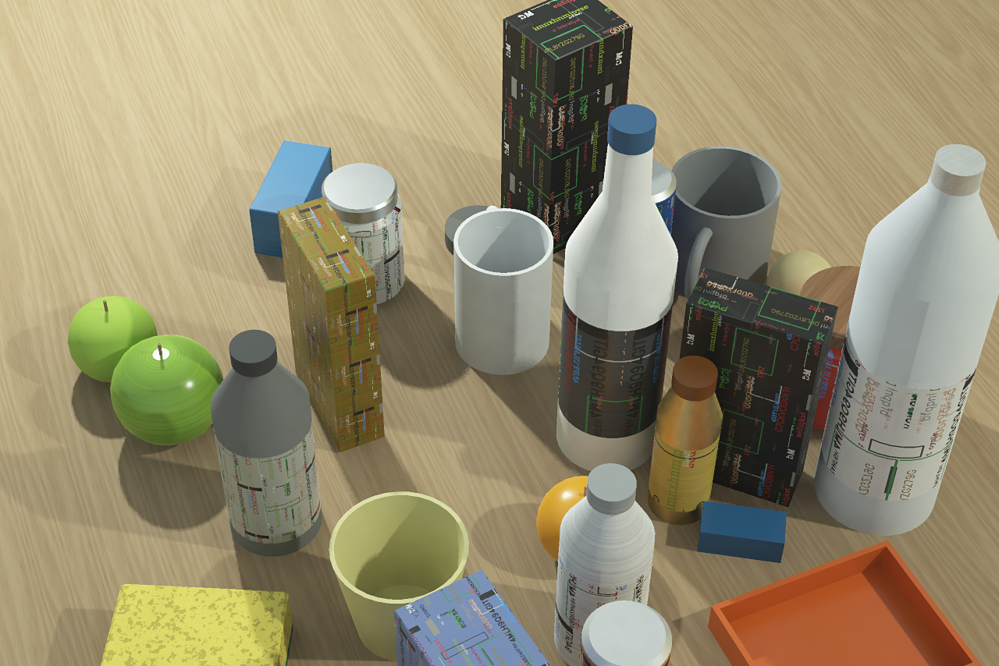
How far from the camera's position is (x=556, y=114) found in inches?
51.40

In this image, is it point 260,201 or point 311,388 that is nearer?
point 311,388

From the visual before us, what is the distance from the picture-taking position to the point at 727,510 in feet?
3.928

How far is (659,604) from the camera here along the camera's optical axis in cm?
116.8

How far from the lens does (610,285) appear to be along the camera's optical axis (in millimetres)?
1115

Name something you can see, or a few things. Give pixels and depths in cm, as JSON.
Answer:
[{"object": "bottle", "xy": [601, 554], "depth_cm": 104.2}]

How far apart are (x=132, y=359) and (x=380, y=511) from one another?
0.233 metres

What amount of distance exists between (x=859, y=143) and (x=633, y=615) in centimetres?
66.7

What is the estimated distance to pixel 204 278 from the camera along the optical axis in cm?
139.0

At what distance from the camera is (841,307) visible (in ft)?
4.024

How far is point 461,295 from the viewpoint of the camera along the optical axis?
1.280 meters

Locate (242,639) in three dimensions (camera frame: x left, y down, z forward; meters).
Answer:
(0.166, 0.198, 1.097)

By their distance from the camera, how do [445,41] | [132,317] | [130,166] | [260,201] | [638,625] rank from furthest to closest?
[445,41]
[130,166]
[260,201]
[132,317]
[638,625]

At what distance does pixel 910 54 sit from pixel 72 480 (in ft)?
2.885

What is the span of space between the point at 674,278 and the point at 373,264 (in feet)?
0.945

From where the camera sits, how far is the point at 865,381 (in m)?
1.119

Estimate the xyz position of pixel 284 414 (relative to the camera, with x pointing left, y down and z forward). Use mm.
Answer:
(140, 53, 1106)

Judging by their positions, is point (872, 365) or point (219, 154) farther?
point (219, 154)
